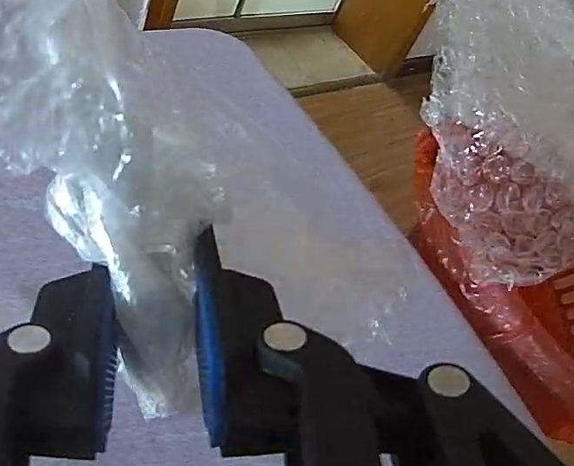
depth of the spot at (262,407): 79 millimetres
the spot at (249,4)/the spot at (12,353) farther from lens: the spot at (249,4)
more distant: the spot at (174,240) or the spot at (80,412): the spot at (174,240)
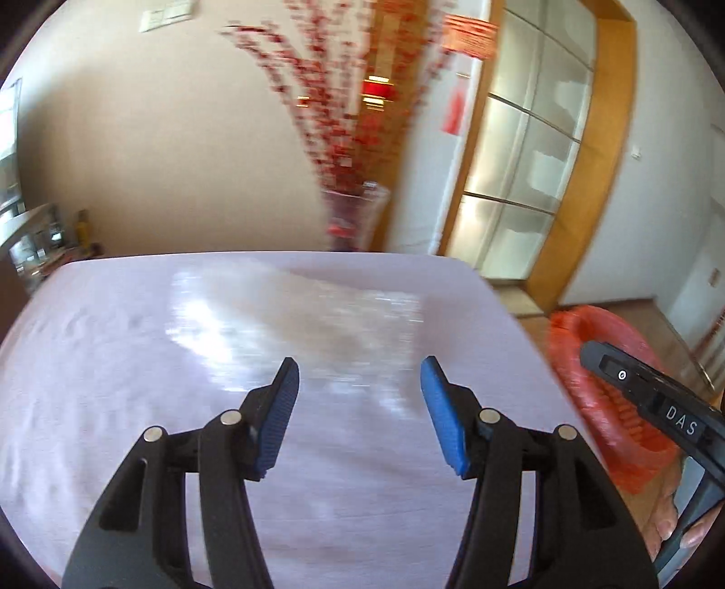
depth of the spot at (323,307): 275 millimetres
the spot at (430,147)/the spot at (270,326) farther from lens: the spot at (430,147)
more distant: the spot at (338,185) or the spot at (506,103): the spot at (506,103)
